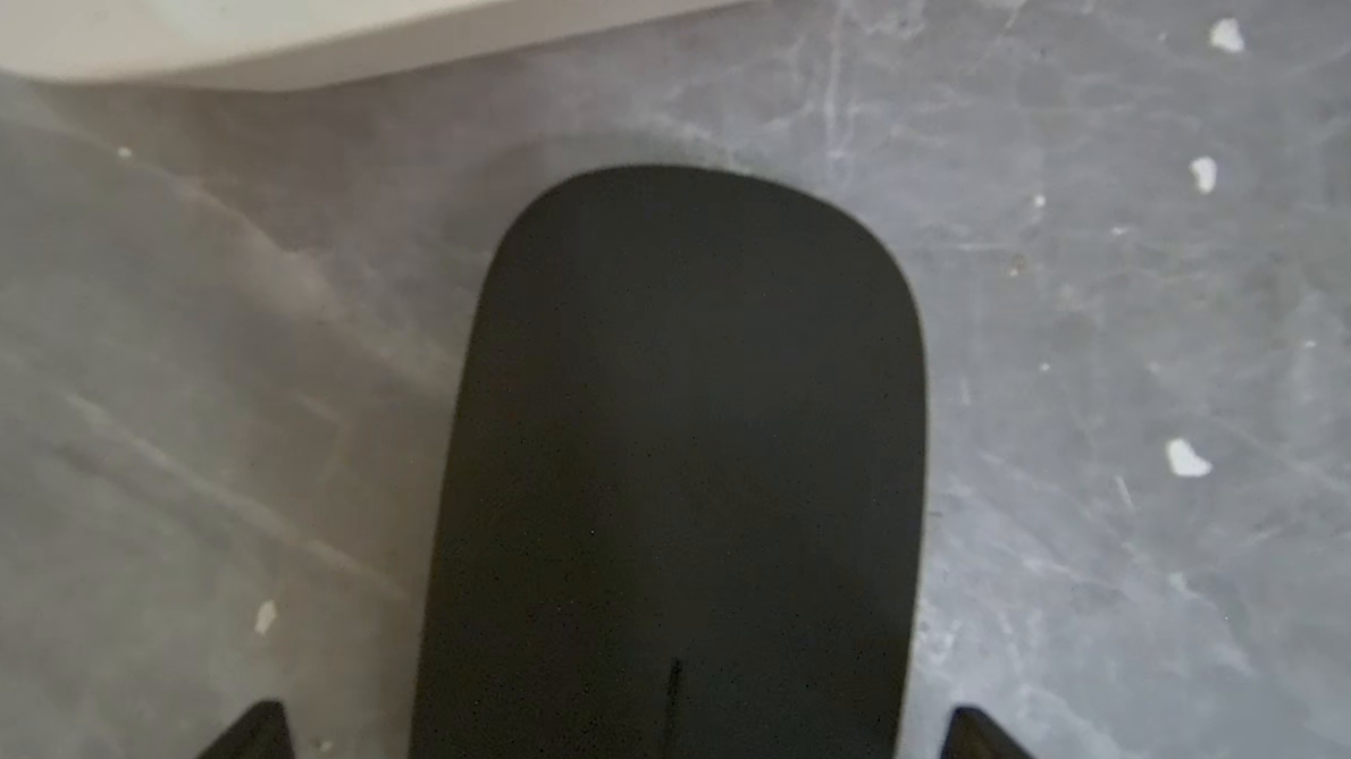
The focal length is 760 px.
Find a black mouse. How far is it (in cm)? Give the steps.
Position in the image: (670, 605)
Edges: (431, 578), (910, 634)
Apparent size = √((910 − 431)² + (634 − 578)²) = 482 px
Real size ≈ 6.3 cm
Distance = focal length × real size / apparent size = 760 × 6.3 / 482 = 9.9 cm
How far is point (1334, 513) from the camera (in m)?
0.104
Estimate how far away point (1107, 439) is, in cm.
10.3
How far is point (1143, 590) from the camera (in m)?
0.104
